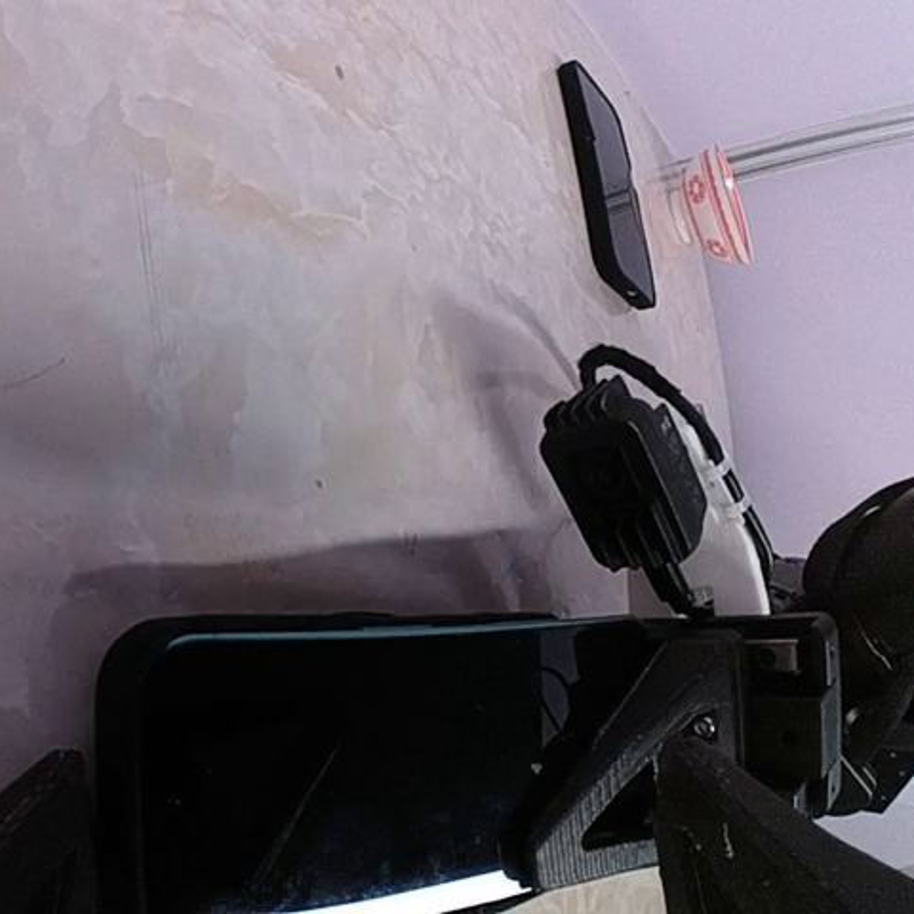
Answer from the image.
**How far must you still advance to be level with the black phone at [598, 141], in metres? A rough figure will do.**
0.32 metres.

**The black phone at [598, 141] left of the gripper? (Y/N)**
N

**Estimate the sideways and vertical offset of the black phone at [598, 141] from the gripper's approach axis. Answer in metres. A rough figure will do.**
Right 0.13 metres; up 0.10 metres.

